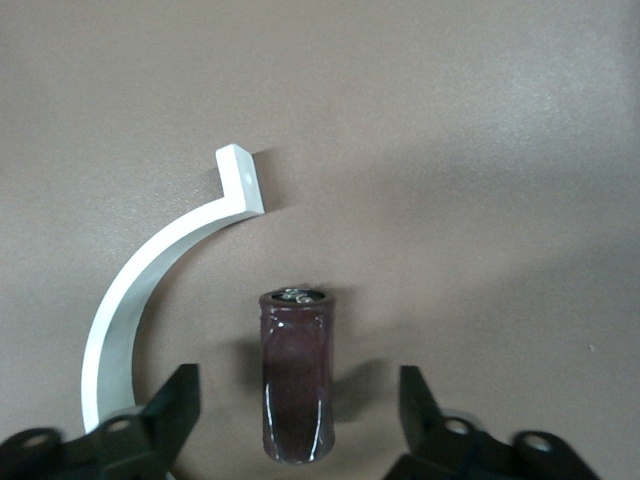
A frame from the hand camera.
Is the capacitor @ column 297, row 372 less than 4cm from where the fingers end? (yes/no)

yes

